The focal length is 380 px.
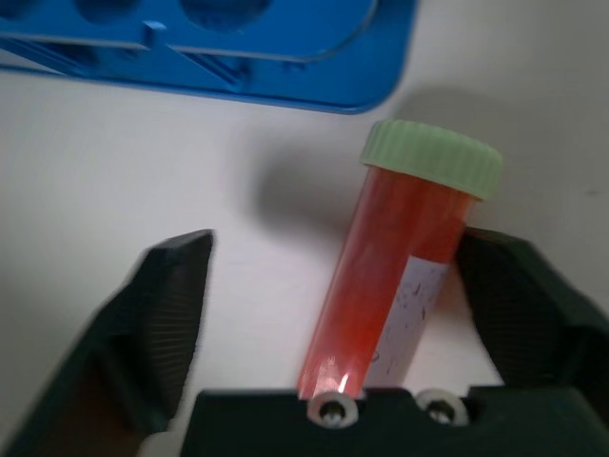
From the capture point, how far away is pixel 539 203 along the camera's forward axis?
105mm

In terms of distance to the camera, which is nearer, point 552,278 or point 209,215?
point 552,278

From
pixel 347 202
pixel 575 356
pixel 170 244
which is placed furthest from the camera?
pixel 347 202

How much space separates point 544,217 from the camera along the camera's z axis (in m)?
0.105

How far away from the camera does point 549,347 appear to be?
0.069m

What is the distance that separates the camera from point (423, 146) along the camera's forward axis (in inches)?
3.40

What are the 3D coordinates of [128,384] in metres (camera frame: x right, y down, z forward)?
(-0.030, 0.027, 0.065)

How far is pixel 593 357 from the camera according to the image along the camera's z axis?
6.3 cm

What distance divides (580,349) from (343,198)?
0.074 meters

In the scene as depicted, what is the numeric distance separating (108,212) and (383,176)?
11.3 cm

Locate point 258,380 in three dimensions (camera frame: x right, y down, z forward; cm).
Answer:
(-1.5, 5.5, 13.6)

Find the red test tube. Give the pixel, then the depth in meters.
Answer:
(396, 276), 0.093 meters

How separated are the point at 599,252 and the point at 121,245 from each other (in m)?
0.161

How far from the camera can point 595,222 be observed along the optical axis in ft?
0.334

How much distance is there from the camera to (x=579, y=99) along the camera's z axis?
0.334 ft

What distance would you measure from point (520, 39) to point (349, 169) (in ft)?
0.196

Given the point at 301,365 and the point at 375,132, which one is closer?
the point at 375,132

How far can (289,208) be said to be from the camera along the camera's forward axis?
129mm
